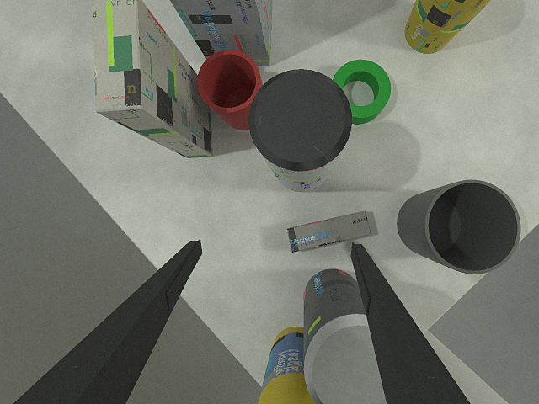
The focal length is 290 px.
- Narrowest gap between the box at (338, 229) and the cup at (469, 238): 1.1 inches
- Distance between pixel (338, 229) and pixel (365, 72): 5.6 inches
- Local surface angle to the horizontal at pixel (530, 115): 0°
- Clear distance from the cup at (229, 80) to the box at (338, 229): 3.9 inches
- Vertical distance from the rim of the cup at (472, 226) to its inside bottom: 2.7 inches
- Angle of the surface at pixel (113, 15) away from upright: 90°
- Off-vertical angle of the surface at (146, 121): 0°
